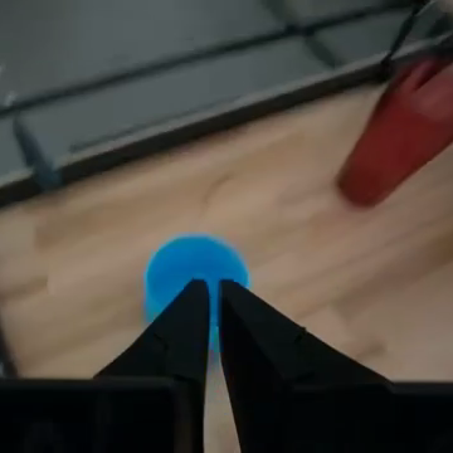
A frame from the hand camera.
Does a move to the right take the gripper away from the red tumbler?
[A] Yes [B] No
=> B
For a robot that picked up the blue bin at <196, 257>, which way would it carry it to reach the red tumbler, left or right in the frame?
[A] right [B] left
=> A
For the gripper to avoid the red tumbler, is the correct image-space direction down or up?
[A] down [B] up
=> A
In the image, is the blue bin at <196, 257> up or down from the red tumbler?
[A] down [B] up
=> A
